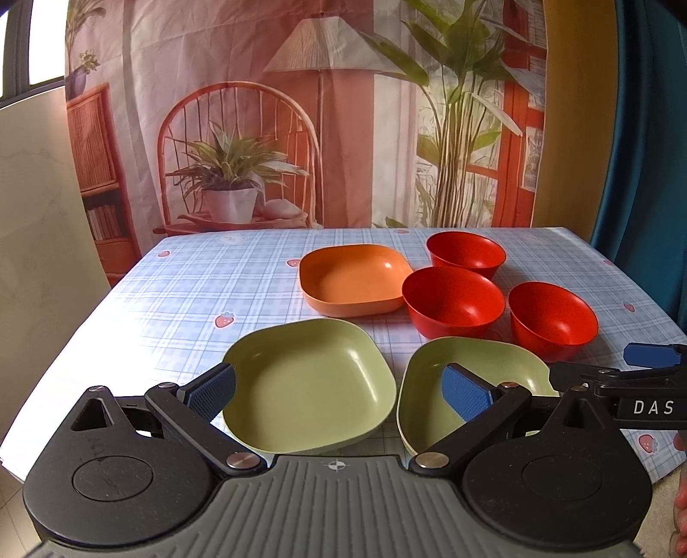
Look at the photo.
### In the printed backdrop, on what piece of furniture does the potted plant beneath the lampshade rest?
A chair

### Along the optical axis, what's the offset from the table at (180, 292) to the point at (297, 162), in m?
Roughly 0.205 m

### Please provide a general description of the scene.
Several red, orange and green dishes are arranged on a table covered with a blue and white checked cloth decorated with strawberries. Behind the table hangs a printed backdrop showing a chair, plants and a lamp, with a blue curtain to the right. Dark gripper parts with blue pads are visible in the foreground.

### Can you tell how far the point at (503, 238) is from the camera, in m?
Roughly 0.561 m

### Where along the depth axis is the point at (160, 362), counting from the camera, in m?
Roughly 0.310 m

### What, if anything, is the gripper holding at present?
Nothing

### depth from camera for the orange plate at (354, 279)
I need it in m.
Roughly 0.439 m

